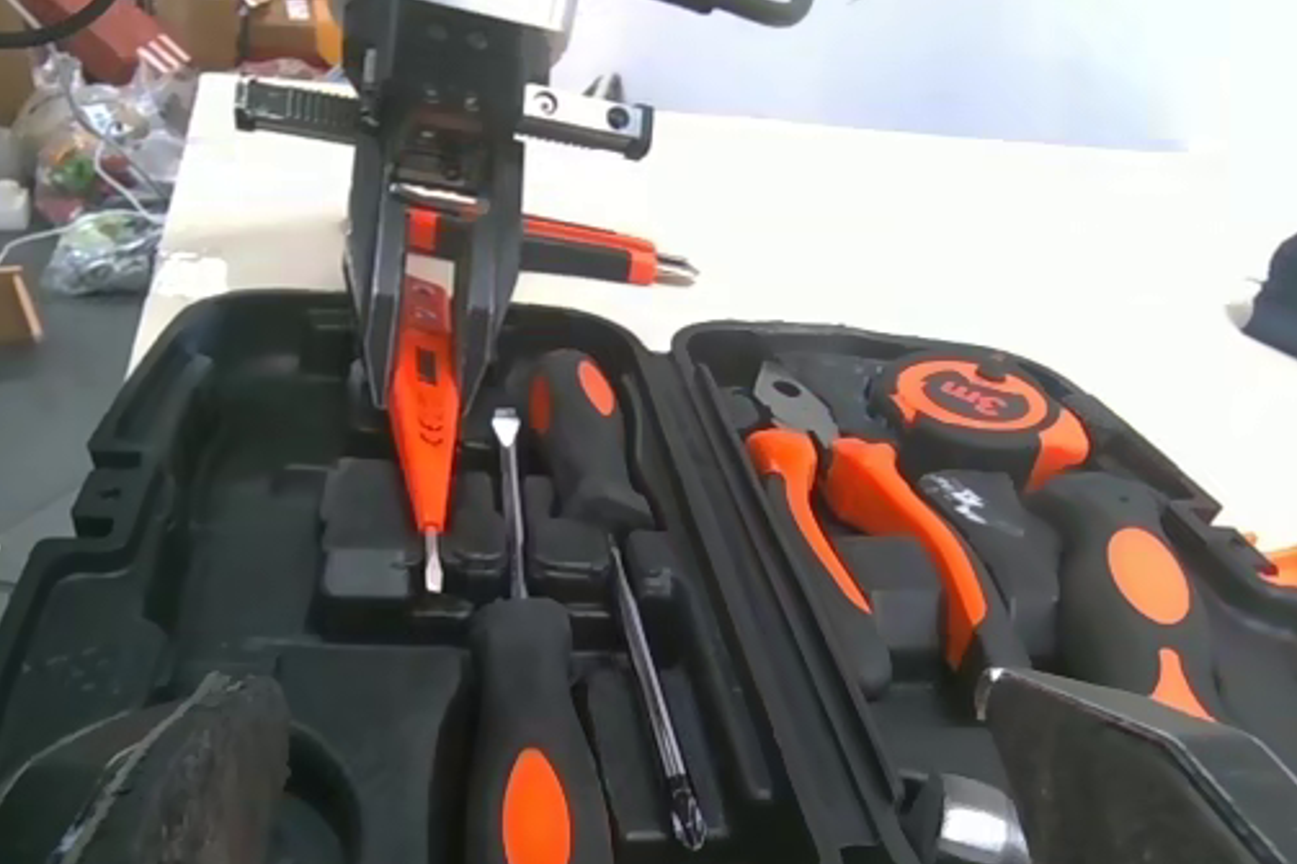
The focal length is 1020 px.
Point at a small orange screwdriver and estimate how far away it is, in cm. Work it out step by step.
Position in the image: (424, 401)
Opposite edges: (393, 434), (457, 434)
Apparent span = 457 - 393 = 64 px
Physical span ≈ 1.6 cm
Depth = focal length × physical span / apparent span = 1020 × 1.6 / 64 = 25.5 cm
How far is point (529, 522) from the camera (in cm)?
25.4
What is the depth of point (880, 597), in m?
0.25
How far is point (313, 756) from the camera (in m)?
0.19
